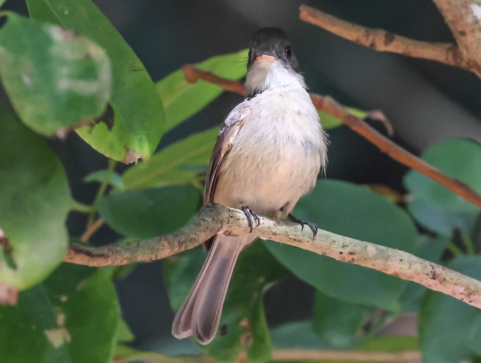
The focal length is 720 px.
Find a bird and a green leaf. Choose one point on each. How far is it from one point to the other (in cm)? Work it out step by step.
Bird: pixel (256, 169), depth ≈ 32.4 cm
Green leaf: pixel (358, 226), depth ≈ 33.8 cm
Difference in the image plane ≈ 5.5 cm
Depth difference = 33.8 − 32.4 = 1.4 cm
Distance = √(difference in the image plane² + depth difference²) = √(5.5² + 1.4²) = 5.7 cm
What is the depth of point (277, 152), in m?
0.320
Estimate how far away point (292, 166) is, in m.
0.321
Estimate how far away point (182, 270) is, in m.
0.352
